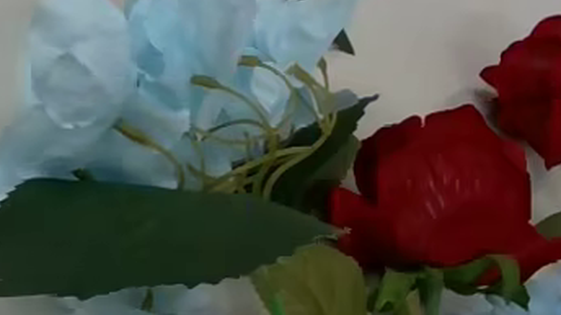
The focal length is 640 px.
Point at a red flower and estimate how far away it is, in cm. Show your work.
Position in the image: (446, 190)
Edges: (345, 252), (527, 170)
Span in the image = √((527 - 345)² + (252 - 170)²) = 200 px
Physical span ≈ 7.5 cm
Depth = focal length × physical span / span in the image = 640 × 7.5 / 200 = 24.0 cm
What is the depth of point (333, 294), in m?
0.24
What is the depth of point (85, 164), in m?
0.18
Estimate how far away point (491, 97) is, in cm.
39.5
